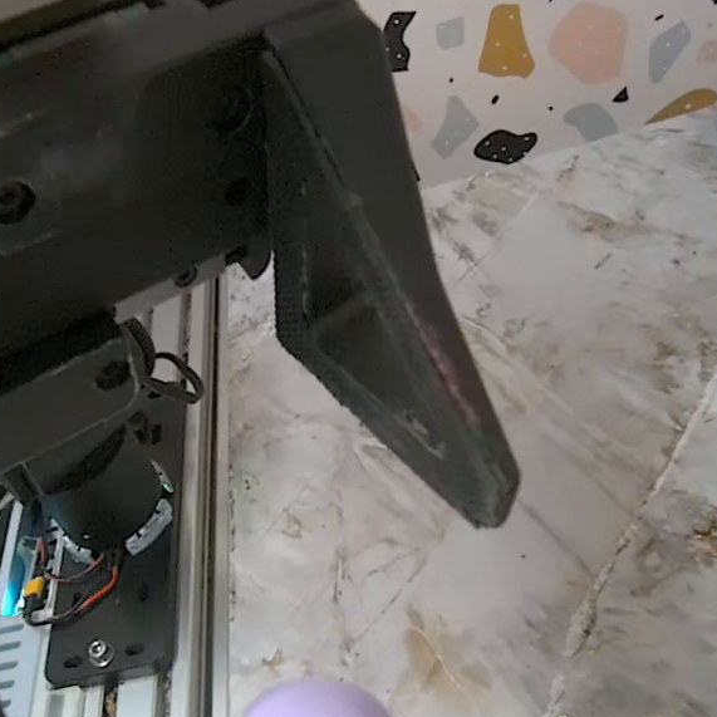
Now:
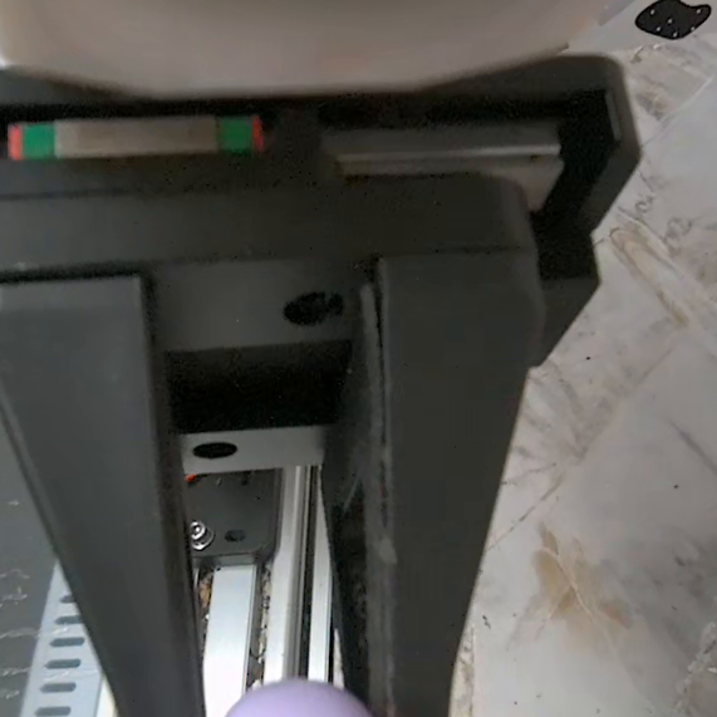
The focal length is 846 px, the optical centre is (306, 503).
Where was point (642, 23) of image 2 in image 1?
[479, 153]
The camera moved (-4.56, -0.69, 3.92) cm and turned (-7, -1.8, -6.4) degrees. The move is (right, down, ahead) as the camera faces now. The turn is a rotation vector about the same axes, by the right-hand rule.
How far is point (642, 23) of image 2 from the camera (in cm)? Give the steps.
Match in image 1: (479, 153)
Lens distortion: small, but non-square pixels can throw off triangulation
Depth by eye ~ 60.5 cm
